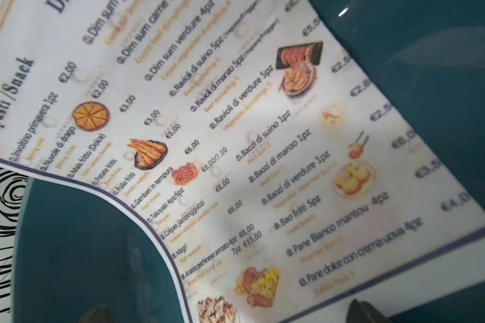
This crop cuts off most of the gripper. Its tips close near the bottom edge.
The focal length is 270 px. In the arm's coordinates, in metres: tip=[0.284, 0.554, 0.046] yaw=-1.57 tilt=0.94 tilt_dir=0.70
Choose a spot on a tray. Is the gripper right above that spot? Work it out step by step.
Tray: pixel (477, 90)
Where the gripper would land: (273, 301)
Error right in the image: about 0.074 m
Error up in the image: about 0.067 m
Image right, in the arm's axes = (cos(yaw), sin(yaw)) = (cos(-1.57), sin(-1.57)) = (0.001, -1.000)
Image up, in the arm's axes = (-sin(yaw), cos(yaw)) = (1.000, 0.001)
Move = error right * image right + error up * image up = 0.074 * (0.001, -1.000) + 0.067 * (1.000, 0.001) = (0.067, -0.074) m
Goal = tip + move = (0.284, 0.554) + (0.067, -0.074) = (0.351, 0.480) m
Distance to move = sqrt(0.067^2 + (-0.074)^2) = 0.100 m
Lined up (within 0.02 m)? 0.100 >= 0.02, so no
